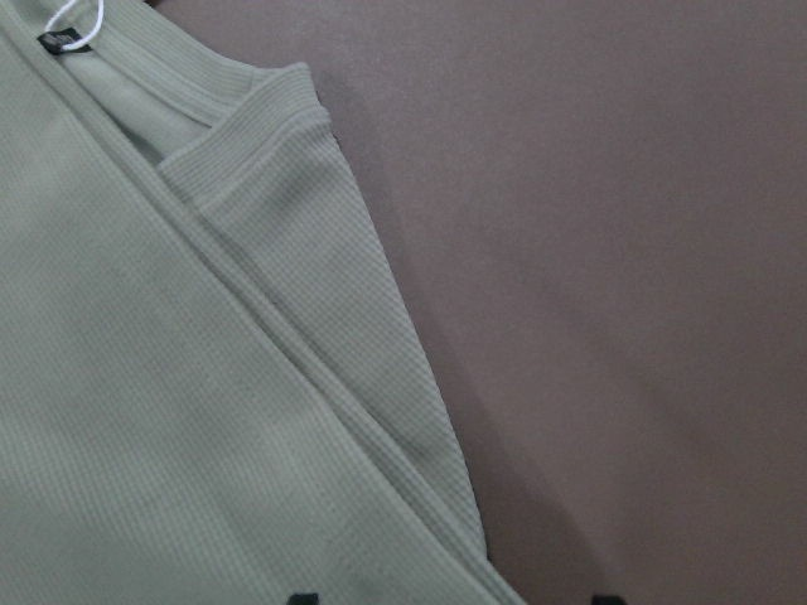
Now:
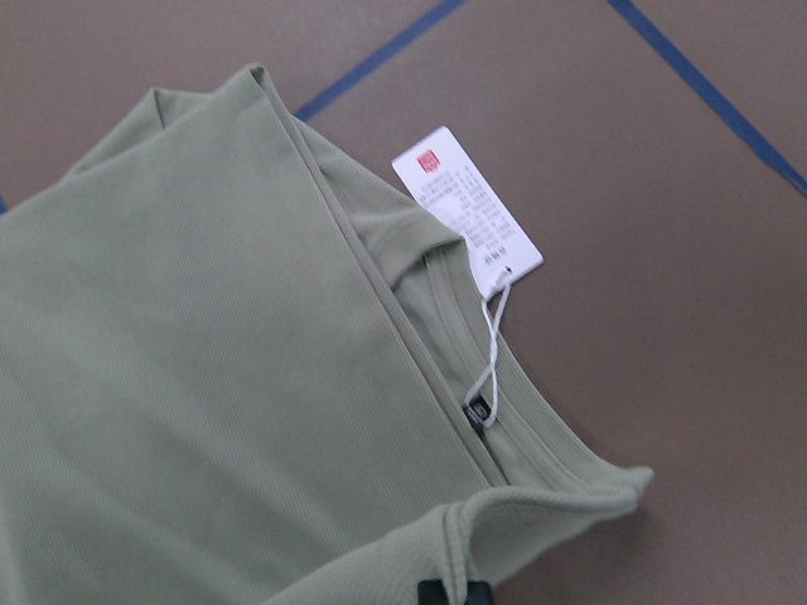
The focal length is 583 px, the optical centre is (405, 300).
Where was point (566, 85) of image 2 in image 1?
out of view
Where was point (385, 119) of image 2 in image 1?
out of view
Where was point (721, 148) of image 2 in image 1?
out of view
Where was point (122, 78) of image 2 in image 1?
out of view
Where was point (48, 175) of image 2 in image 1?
out of view
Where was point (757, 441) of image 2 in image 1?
out of view
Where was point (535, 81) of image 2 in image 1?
out of view
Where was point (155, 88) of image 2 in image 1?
out of view
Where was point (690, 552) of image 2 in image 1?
out of view
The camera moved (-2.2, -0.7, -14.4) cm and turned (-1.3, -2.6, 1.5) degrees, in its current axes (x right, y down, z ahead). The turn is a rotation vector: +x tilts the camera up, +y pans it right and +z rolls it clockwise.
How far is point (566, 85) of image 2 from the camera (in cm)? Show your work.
In image 1: out of view, so can't triangulate
Depth ≈ 34.1 cm
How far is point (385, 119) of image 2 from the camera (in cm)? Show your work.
In image 1: out of view, so can't triangulate
Depth ≈ 35.2 cm
